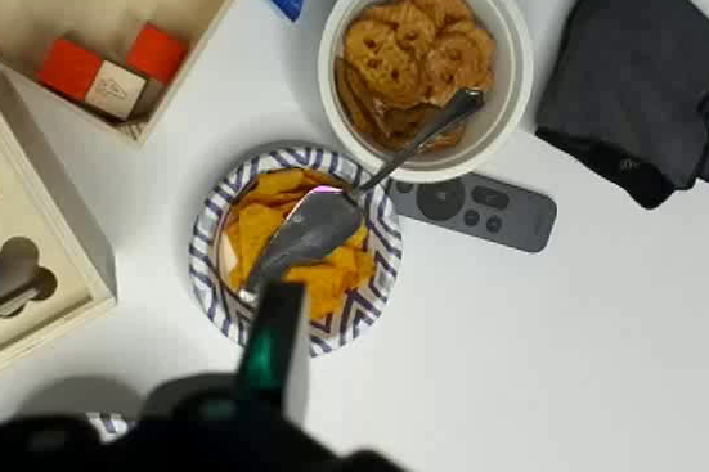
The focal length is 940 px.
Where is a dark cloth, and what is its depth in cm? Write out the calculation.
Location: (650, 77)
Endpoints: (594, 170), (700, 12)
Size in pixels = √((700 − 594)² + (170 − 12)²) = 190 px
Physical size ≈ 14.8 cm
Distance from the camera = focal length × physical size / size in pixels = 940 × 14.8 / 190 = 73.2 cm
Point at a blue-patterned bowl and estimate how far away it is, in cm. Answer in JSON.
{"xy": [227, 311], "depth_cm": 66.6}
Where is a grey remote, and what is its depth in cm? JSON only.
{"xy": [472, 206], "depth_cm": 72.1}
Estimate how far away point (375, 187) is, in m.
0.642
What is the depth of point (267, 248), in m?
0.667
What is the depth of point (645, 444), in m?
0.811
